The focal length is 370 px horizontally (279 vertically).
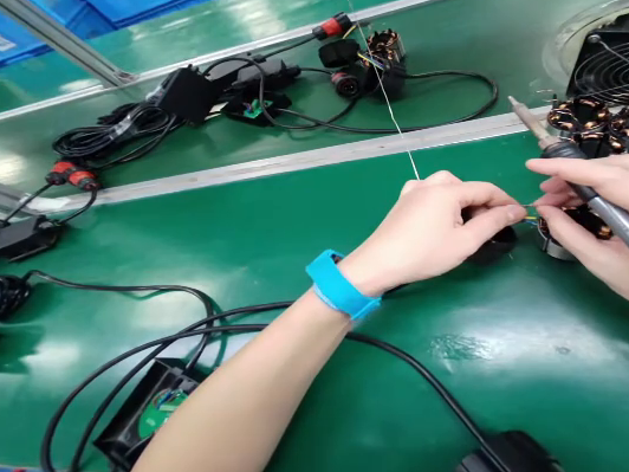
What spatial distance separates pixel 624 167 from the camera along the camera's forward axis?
175 mm

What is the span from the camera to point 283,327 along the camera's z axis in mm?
263

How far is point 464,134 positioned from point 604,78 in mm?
149

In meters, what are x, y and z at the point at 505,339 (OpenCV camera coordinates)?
(0.151, 0.107, 0.289)

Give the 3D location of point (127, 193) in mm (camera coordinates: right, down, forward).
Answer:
(-288, -92, 628)

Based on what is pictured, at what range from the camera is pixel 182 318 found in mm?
517

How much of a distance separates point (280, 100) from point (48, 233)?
43.1 centimetres

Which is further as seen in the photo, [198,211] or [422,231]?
[198,211]

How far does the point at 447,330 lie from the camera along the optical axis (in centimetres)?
31.1

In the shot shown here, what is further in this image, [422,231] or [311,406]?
[311,406]

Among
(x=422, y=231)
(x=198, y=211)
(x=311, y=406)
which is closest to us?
(x=422, y=231)

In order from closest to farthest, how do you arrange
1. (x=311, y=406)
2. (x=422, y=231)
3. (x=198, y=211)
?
(x=422, y=231) → (x=311, y=406) → (x=198, y=211)

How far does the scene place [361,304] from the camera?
242 millimetres

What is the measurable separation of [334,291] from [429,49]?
20.97 inches

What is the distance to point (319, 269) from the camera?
25.8 cm

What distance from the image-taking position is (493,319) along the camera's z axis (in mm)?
299

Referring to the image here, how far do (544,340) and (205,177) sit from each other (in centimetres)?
49.3

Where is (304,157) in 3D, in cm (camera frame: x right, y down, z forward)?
(-1.1, -14.2, 49.5)

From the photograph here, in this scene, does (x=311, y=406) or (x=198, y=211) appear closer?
(x=311, y=406)

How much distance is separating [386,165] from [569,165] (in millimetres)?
253

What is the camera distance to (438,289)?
33.3 centimetres

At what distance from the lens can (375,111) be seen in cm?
48.7

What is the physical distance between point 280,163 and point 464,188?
32.1 cm
